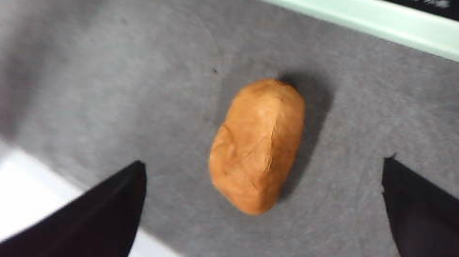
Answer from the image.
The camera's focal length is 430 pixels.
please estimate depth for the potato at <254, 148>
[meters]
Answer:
Depth: 0.275 meters.
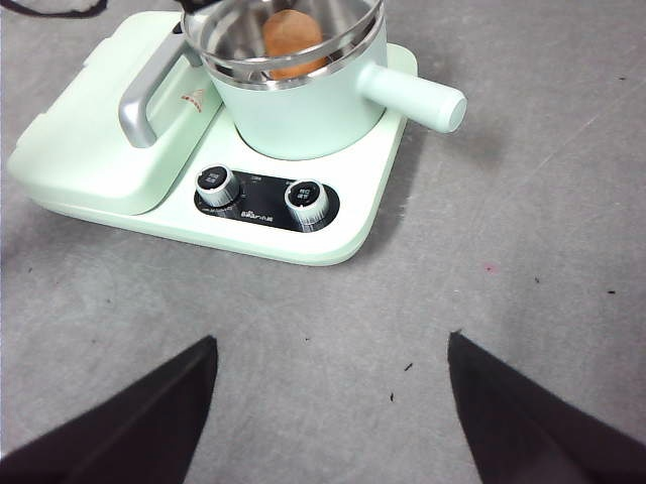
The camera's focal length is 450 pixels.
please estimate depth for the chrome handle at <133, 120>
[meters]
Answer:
Depth: 0.385 meters.
